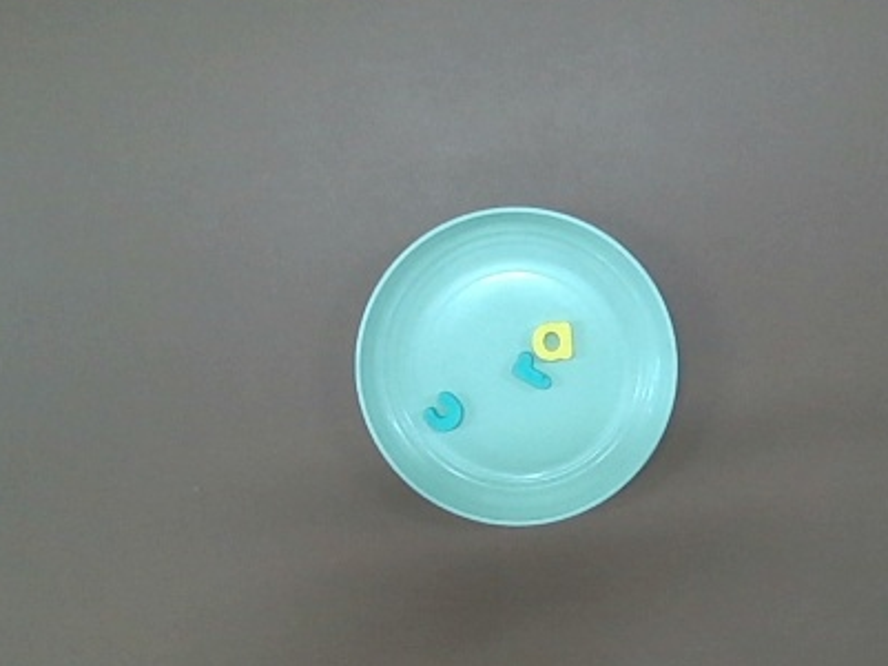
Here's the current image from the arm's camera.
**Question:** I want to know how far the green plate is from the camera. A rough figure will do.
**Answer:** 55 cm.

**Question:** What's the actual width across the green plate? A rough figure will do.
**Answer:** 20 cm.

